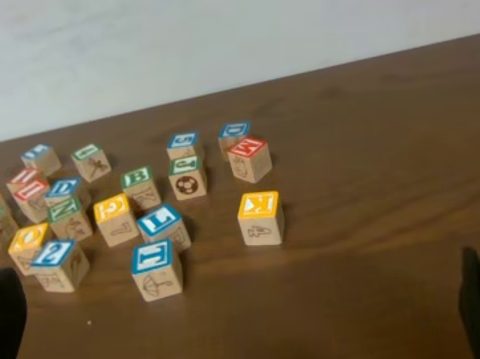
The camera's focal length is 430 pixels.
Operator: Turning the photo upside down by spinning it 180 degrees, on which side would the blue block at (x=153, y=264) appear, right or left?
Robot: right
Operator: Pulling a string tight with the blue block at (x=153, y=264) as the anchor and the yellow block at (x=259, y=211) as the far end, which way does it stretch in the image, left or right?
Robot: right
